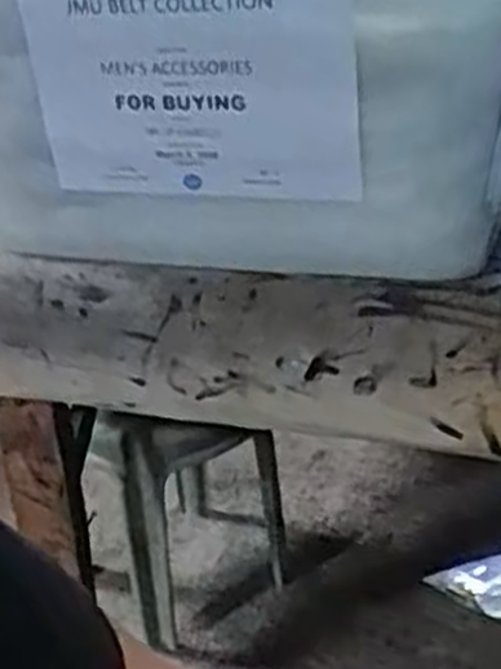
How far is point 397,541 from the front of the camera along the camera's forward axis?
175.3 centimetres

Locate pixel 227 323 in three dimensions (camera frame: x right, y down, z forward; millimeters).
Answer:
(-20, -10, 931)

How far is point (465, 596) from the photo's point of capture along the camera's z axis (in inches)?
22.47

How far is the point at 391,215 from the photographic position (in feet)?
2.91

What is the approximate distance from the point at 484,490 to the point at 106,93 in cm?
126.2

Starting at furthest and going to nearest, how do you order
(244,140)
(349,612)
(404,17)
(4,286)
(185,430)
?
1. (349,612)
2. (185,430)
3. (4,286)
4. (244,140)
5. (404,17)

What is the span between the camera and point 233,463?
201.4 cm

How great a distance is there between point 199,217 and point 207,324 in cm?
9.8

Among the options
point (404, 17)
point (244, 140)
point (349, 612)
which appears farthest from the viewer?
point (349, 612)

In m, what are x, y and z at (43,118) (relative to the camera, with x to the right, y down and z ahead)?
(-0.190, -0.198, 0.953)

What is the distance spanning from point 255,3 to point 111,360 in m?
0.35

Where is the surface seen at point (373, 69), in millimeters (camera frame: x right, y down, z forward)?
(97, -207, 821)

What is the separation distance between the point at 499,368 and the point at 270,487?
0.87m

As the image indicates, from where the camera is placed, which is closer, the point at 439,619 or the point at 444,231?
the point at 444,231

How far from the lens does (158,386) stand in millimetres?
986

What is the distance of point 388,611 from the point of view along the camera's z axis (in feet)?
5.42

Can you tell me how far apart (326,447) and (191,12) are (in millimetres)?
1338

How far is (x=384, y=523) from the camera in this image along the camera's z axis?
1858mm

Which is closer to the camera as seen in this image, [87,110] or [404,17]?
[404,17]

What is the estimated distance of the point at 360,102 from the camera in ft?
2.75

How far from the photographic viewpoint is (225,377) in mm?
947

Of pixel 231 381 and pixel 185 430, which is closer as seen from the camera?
pixel 231 381

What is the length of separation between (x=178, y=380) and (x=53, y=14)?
1.115ft
